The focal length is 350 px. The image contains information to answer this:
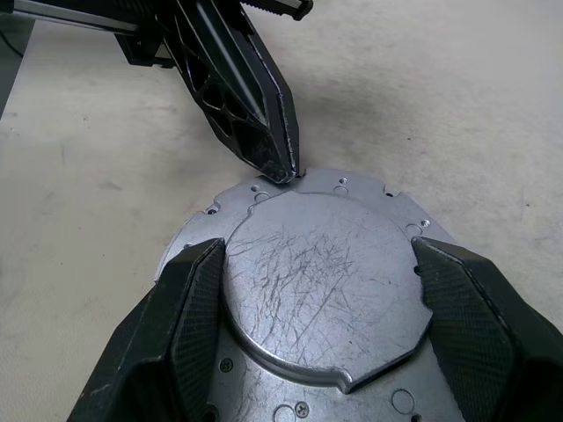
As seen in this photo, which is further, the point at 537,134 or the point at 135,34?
the point at 537,134

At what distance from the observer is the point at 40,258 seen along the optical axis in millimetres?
119

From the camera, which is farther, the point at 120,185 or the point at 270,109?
the point at 120,185

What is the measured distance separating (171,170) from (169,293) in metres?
0.089

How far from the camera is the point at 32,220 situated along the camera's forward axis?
12.7 cm

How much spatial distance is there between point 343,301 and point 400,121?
12.1 cm

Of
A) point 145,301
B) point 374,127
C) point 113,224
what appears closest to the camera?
point 145,301

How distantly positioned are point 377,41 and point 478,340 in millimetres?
208

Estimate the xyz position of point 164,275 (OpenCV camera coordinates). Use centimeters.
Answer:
(-2.5, 1.4, 7.7)

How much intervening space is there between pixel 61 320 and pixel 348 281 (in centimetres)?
8.7

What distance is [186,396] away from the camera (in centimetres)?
6.4

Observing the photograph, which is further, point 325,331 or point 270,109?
point 270,109

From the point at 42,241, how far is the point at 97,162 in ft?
0.137

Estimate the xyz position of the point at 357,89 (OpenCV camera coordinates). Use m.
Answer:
(0.044, -0.068, 0.190)

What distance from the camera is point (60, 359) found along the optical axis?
0.099 meters

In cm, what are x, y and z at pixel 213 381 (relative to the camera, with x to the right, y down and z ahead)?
(-1.5, 3.9, 8.0)

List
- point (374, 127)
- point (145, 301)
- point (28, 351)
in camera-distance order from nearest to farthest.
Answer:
point (145, 301)
point (28, 351)
point (374, 127)

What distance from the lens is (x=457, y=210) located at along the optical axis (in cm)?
14.6

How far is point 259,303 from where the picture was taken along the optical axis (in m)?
0.089

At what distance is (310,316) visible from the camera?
0.086 m

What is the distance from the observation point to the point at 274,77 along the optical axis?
4.41 inches

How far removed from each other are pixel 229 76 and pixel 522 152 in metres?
0.154

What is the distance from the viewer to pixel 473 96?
0.198 m
